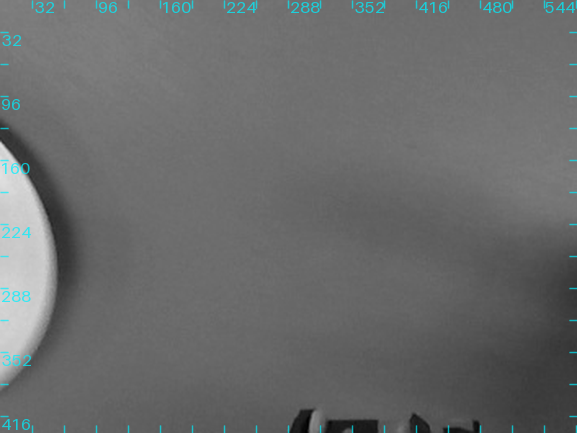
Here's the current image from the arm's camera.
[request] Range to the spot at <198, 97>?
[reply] 355 mm
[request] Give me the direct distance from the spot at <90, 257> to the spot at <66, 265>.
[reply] 14 mm
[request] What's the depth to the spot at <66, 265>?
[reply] 367 mm
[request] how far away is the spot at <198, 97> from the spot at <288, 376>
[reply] 168 mm
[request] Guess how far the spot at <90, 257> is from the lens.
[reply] 367 mm
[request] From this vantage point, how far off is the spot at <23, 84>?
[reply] 353 mm
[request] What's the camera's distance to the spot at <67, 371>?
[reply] 376 mm
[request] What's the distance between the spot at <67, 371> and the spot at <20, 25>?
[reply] 186 mm
